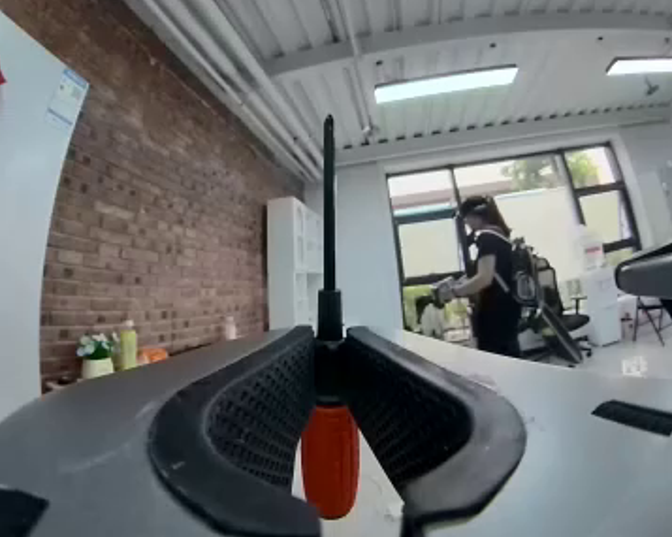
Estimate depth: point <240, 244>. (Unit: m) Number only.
2.151

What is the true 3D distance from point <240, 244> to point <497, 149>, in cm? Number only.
336.8

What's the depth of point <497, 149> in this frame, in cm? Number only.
325.5

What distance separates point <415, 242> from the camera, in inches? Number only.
146.2

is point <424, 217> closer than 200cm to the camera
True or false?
false

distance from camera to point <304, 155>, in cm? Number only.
291.0

